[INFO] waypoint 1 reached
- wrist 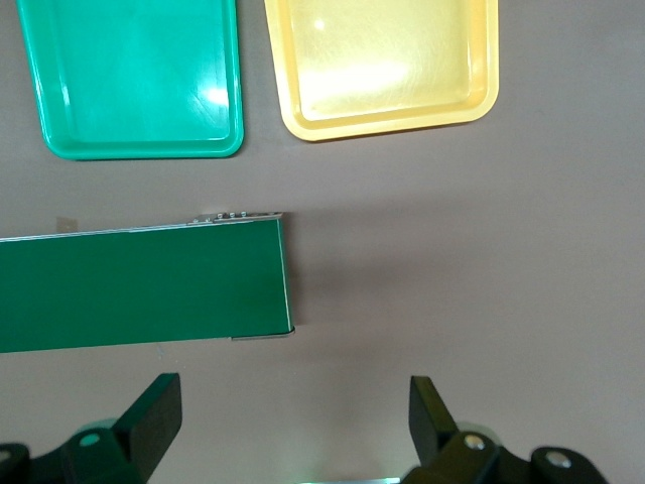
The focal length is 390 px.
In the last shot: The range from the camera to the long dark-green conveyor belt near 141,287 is 488 millimeters.
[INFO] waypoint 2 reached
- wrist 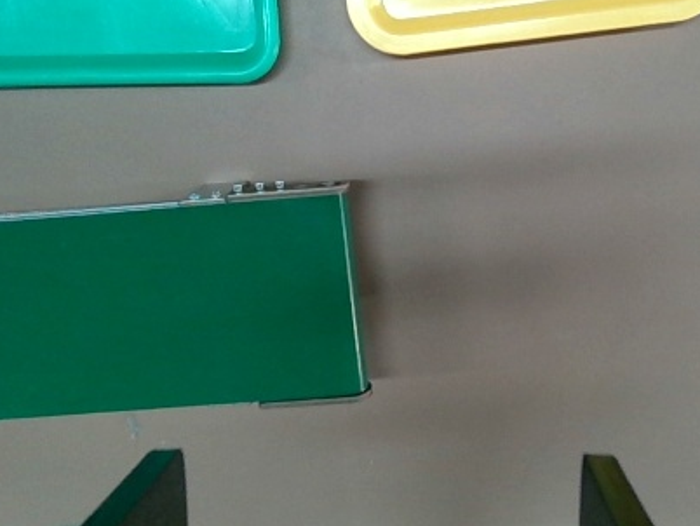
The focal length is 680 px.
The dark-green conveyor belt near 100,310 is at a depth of 501 millimeters.
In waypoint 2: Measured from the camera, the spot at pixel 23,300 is 505 millimeters away.
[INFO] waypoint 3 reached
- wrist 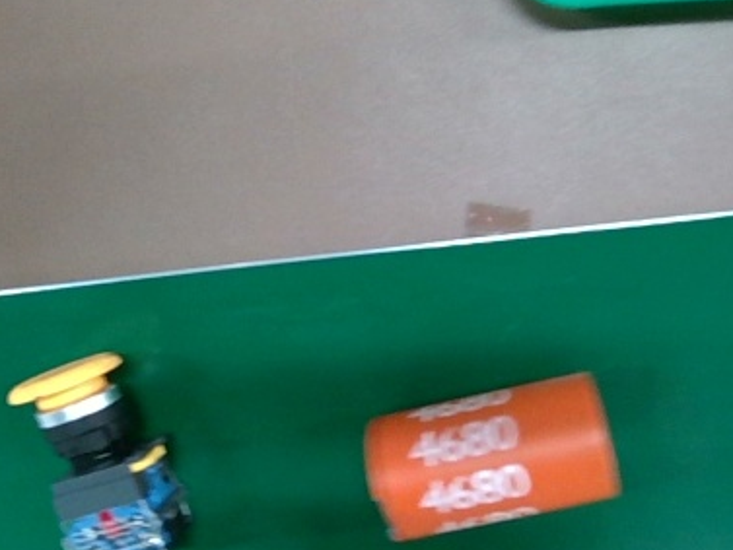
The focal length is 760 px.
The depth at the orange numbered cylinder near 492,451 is 215 millimeters.
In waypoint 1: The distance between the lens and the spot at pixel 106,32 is 477 millimeters.
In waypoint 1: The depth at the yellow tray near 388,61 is 484 millimeters.
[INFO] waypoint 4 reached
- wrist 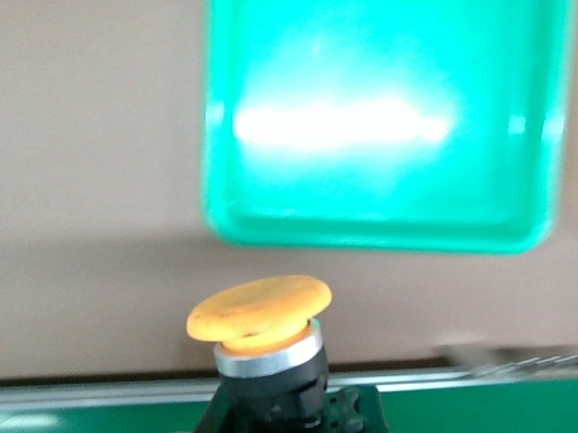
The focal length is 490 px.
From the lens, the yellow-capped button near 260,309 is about 135 millimeters away.
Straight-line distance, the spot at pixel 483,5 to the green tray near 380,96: 102 millimeters.
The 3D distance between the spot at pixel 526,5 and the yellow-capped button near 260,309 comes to 340 millimeters.
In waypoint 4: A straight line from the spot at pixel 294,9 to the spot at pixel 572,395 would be 331 millimeters long.
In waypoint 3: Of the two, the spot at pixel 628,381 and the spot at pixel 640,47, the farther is the spot at pixel 640,47.
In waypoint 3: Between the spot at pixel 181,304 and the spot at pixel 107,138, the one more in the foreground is the spot at pixel 181,304.
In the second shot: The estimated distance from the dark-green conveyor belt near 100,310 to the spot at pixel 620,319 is 397 millimeters.
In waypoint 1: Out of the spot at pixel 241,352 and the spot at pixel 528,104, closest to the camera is the spot at pixel 528,104.
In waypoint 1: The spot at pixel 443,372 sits 596 millimeters from the camera.
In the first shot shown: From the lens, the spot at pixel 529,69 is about 485 millimeters away.
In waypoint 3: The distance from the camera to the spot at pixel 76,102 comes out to 375 millimeters.
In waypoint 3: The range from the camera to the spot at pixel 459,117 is 342 millimeters.
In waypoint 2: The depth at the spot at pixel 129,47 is 510 millimeters.
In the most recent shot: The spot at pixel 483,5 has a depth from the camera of 354 millimeters.
